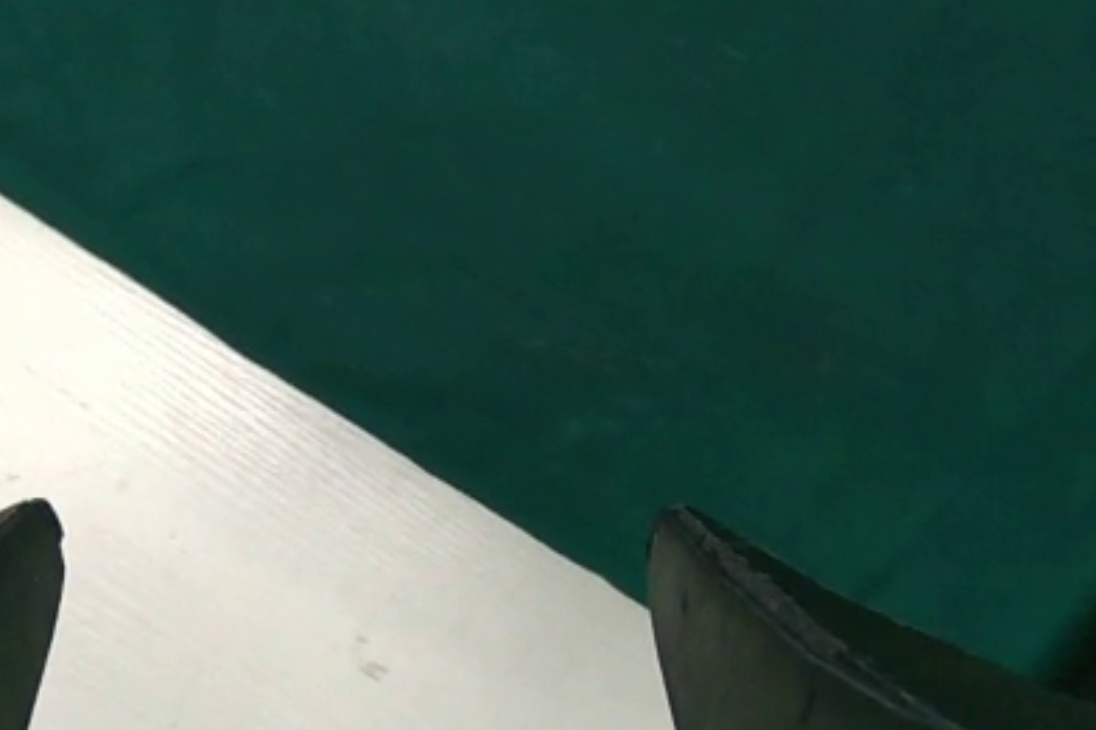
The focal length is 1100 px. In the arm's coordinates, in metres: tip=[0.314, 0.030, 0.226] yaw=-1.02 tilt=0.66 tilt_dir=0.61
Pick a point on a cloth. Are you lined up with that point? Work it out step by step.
Cloth: pixel (624, 79)
Going straight down, the gripper lands at: (419, 308)
Gap right in the picture ≈ 0.061 m
Gap up in the picture ≈ 0.071 m
Picture right, in the arm's axes = (cos(yaw), sin(yaw)) = (cos(-1.02), sin(-1.02)) = (0.523, -0.852)
Picture up, in the arm's axes = (-sin(yaw), cos(yaw)) = (0.852, 0.523)
Move = gap right * picture right + gap up * picture up = 0.061 * (0.523, -0.852) + 0.071 * (0.852, 0.523) = (0.092, -0.015) m
New position = tip + move = (0.314, 0.030) + (0.092, -0.015) = (0.406, 0.015) m
Length of the move = sqrt(0.092^2 + (-0.015)^2) = 0.093 m
Lined up (within 0.02 m)? 0.093 >= 0.02, so no
